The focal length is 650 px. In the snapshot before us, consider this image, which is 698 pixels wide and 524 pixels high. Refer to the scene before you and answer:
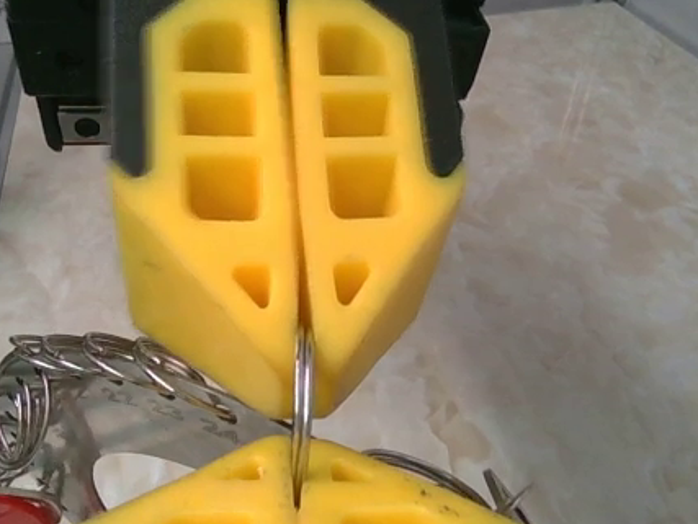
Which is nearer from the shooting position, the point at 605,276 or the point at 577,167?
the point at 605,276

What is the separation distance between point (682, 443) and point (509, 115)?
1.116ft

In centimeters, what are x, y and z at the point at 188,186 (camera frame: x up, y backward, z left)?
(1.1, -9.0, 2.3)

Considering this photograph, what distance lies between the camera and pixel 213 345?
90 millimetres

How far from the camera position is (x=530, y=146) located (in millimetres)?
574

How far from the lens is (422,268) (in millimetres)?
96

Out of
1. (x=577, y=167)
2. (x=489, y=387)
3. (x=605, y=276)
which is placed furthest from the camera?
(x=577, y=167)

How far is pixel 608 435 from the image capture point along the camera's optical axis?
372mm

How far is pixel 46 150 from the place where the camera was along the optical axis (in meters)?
0.545

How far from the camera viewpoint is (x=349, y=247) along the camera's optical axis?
8.8 cm

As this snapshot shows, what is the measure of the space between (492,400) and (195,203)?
0.322 m

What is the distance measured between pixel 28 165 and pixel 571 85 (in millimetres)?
523

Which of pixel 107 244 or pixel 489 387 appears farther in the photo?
pixel 107 244

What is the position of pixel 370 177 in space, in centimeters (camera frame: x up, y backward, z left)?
(1.3, -9.6, -0.3)

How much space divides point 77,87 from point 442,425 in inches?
11.54

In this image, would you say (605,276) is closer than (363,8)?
No

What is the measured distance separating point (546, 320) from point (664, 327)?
0.075 m

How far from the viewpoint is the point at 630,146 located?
579 millimetres

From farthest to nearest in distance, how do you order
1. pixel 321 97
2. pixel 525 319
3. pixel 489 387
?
1. pixel 525 319
2. pixel 489 387
3. pixel 321 97

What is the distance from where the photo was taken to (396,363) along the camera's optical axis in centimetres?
40.0

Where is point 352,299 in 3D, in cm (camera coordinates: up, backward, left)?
(-0.5, -9.0, 0.0)

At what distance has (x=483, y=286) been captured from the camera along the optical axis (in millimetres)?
450

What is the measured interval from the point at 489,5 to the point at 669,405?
61.2cm
